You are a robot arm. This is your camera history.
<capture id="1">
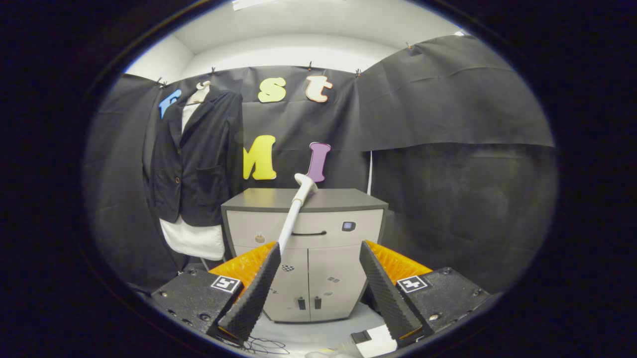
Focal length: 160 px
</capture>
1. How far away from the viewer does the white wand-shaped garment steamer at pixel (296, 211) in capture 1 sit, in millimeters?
447 mm.
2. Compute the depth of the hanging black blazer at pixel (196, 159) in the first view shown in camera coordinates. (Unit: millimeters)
462 mm.
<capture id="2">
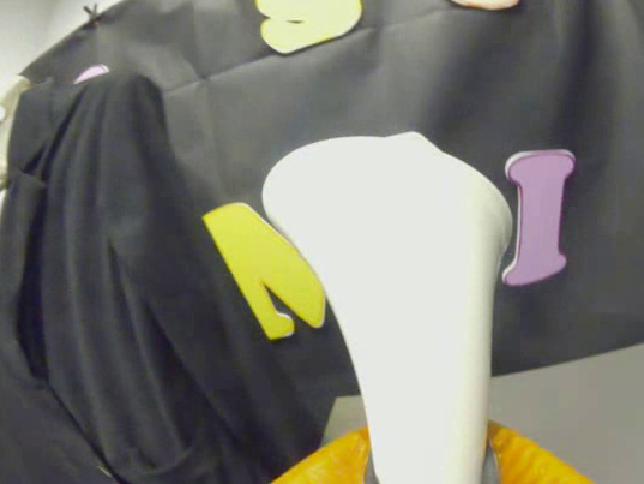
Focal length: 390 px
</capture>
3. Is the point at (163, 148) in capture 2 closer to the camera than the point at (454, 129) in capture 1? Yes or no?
Yes.
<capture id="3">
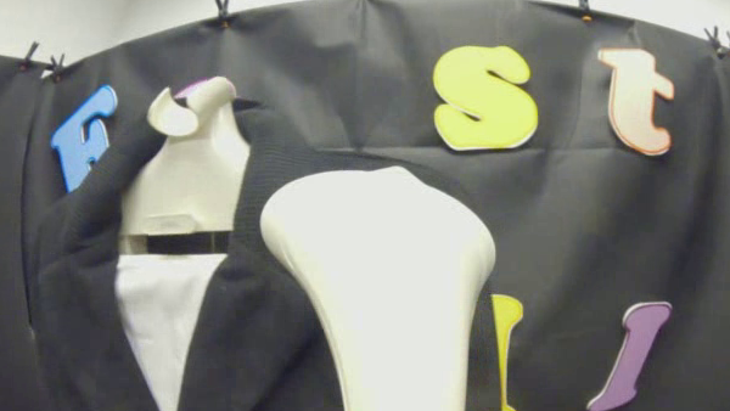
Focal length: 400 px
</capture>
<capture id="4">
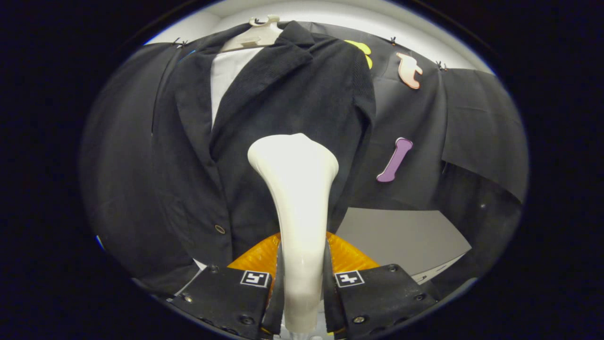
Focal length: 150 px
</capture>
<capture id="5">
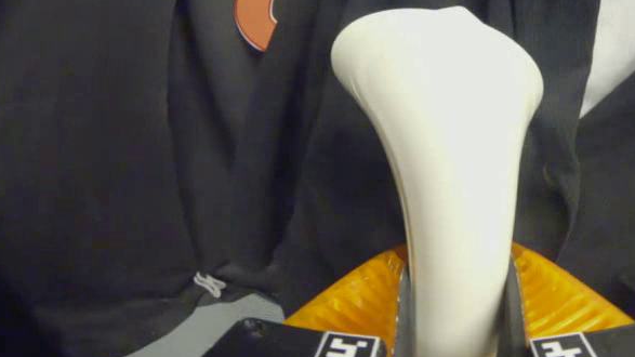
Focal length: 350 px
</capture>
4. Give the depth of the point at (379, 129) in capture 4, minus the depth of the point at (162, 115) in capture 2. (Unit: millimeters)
336 mm.
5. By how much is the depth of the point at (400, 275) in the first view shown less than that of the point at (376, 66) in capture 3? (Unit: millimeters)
647 mm.
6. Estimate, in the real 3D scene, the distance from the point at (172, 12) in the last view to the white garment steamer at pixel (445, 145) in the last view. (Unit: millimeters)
857 mm.
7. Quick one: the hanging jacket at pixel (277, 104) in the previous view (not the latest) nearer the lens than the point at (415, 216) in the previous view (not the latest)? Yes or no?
Yes.
